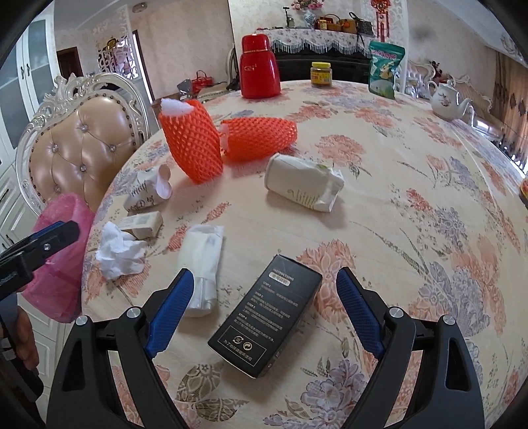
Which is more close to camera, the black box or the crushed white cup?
The black box, I think.
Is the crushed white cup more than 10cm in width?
No.
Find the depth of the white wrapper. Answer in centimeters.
Close to 16.7cm.
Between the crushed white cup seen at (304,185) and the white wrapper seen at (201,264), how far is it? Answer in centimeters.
It's about 13.5cm.
